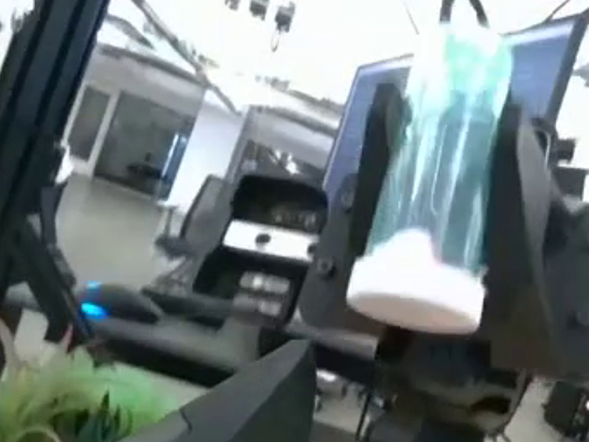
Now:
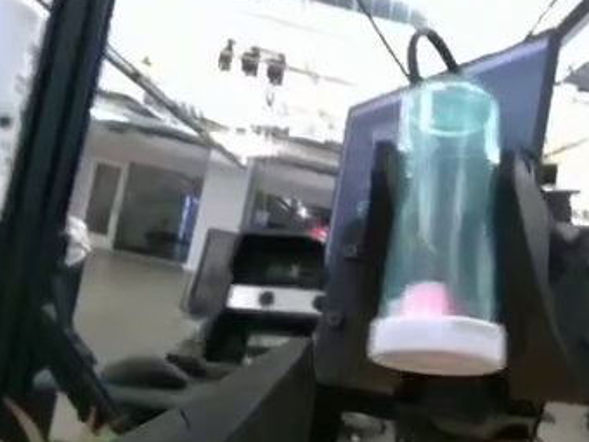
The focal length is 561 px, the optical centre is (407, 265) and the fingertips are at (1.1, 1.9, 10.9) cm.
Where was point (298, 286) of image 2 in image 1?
[299, 230]
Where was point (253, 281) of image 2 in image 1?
[255, 219]
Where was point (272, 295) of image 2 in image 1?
[270, 238]
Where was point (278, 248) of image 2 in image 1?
[282, 193]
